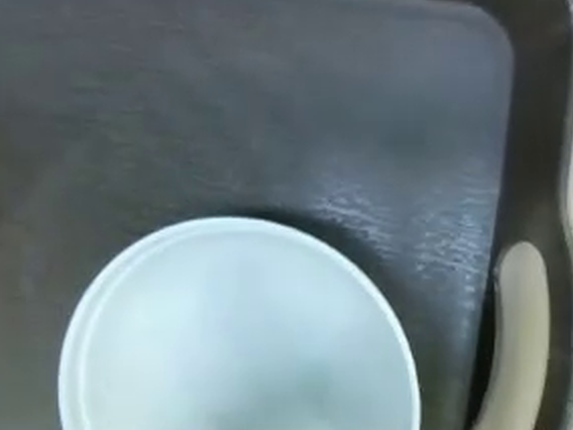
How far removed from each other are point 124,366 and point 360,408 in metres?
0.08

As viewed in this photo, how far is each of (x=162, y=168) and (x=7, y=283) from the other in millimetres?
83

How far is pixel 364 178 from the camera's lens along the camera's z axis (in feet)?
0.85

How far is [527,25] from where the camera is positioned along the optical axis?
0.24 metres

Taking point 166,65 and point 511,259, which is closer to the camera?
point 511,259

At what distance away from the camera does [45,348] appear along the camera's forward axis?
28.7 cm

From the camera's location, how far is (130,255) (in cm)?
22.3

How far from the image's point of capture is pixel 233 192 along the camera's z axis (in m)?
0.27

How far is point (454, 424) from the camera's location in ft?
0.83

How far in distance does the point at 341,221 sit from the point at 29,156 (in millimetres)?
130

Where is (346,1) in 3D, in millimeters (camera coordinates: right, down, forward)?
(21, -80, 264)

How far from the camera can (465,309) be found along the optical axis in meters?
0.25

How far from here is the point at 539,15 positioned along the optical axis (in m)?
0.23

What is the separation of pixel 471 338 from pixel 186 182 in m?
0.12

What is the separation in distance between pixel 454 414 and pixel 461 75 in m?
0.12

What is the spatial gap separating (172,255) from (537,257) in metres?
0.12

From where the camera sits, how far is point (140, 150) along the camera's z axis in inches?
10.93

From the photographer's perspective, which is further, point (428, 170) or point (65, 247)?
point (65, 247)

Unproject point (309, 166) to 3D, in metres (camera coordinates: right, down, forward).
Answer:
(0.008, -0.018, 0.265)

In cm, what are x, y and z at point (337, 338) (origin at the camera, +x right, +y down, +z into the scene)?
(1.8, 4.2, 25.1)
